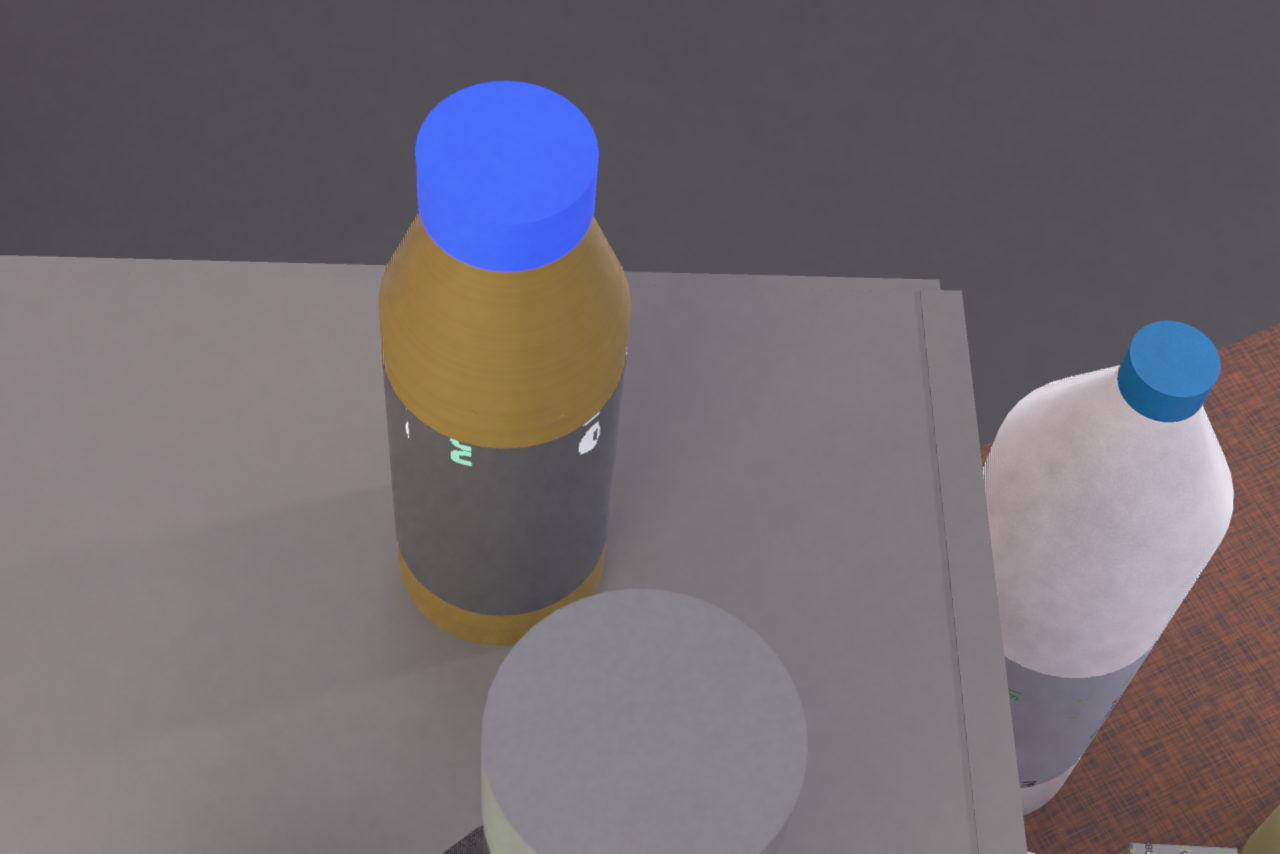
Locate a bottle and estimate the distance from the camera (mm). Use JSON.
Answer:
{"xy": [1099, 536], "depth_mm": 707}

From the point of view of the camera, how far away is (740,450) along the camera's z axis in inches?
18.66

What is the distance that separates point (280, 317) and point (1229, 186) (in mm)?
1561

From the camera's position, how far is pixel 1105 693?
2.640 ft

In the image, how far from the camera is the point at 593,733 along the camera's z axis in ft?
0.614

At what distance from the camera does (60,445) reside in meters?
0.463

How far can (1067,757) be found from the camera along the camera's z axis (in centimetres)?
86.4

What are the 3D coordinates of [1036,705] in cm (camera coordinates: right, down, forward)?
(15.6, 11.0, 80.6)

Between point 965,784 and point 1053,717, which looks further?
point 1053,717

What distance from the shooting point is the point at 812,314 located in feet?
1.625

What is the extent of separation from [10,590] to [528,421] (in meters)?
0.145

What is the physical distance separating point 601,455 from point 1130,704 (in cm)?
61.4

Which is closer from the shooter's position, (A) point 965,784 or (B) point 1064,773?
(A) point 965,784

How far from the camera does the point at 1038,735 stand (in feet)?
2.723

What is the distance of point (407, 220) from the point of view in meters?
1.817

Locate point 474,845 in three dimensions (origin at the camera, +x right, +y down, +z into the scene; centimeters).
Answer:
(-2.1, 5.2, 25.4)

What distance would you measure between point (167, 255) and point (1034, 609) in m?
1.193

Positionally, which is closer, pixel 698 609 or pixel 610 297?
pixel 698 609
